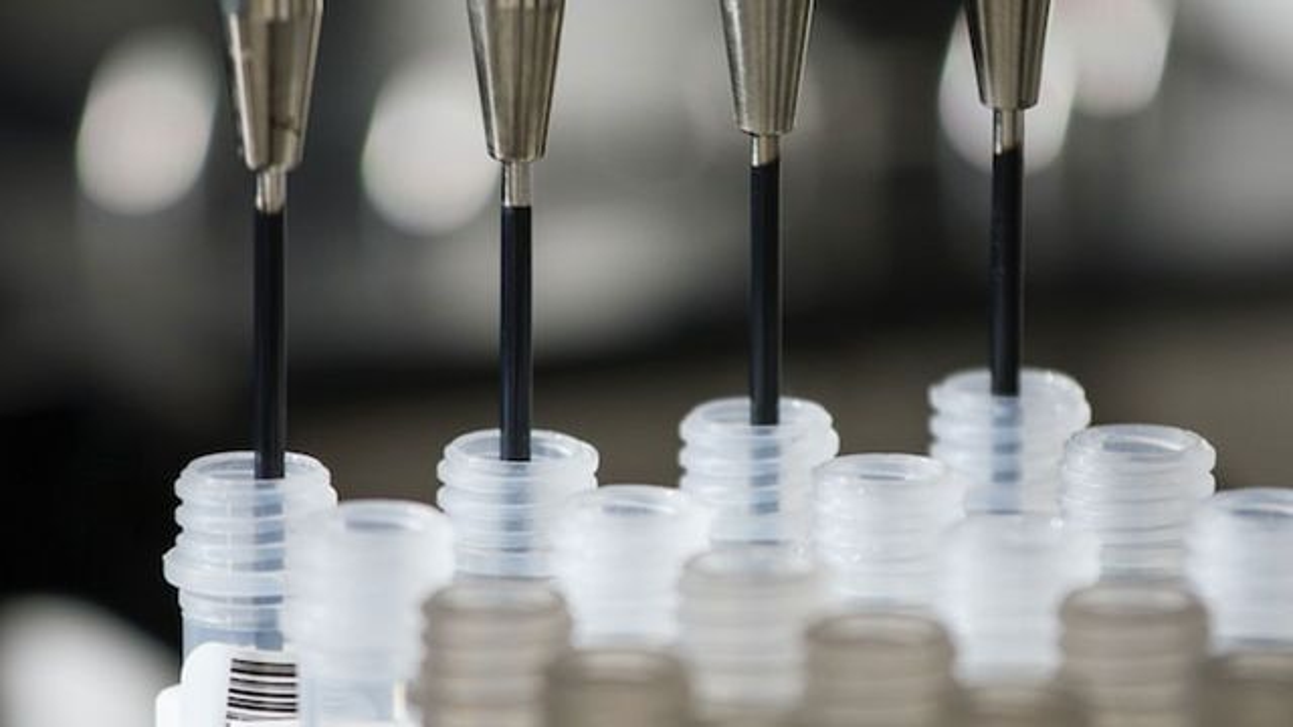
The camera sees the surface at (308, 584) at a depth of 249 mm.
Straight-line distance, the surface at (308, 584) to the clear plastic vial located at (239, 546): 16 mm.
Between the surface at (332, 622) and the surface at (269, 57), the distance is 35 mm.
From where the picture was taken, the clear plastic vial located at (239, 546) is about 264 mm away.
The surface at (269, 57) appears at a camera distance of 255 mm.
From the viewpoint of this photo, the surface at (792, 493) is 271 mm away.
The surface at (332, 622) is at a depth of 249 mm.
